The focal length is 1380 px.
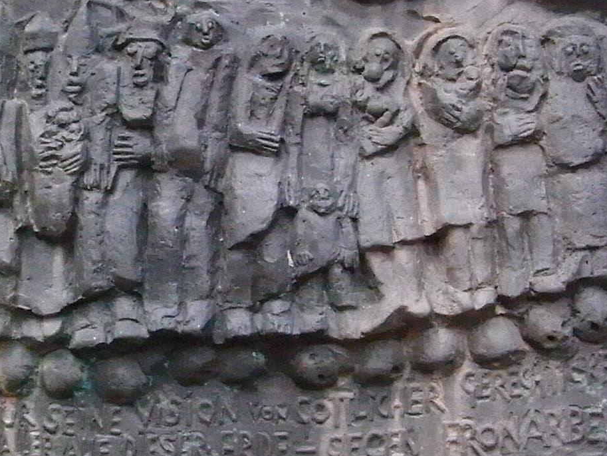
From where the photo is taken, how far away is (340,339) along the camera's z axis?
244 cm

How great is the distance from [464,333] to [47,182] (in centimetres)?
78

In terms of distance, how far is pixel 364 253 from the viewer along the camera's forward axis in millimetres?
2451

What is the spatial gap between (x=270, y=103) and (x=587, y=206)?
0.58 meters

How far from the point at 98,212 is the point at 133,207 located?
0.06 meters

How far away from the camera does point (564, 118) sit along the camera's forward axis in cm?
245

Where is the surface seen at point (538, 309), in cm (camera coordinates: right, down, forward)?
(41, 14, 244)

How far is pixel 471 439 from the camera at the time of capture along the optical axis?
246 cm

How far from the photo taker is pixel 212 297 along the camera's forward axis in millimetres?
2401

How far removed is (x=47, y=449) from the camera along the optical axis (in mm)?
2438

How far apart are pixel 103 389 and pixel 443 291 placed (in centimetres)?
62

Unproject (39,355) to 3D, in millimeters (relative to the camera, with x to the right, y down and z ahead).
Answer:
(-466, 225, 2424)

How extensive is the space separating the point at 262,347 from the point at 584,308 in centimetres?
57

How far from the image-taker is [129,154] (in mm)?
2387

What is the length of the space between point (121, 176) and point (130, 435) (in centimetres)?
46

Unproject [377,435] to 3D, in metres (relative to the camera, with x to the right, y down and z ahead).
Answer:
(0.13, 0.37, 2.47)

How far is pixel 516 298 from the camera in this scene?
7.99 ft

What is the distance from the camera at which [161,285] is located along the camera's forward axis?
239cm
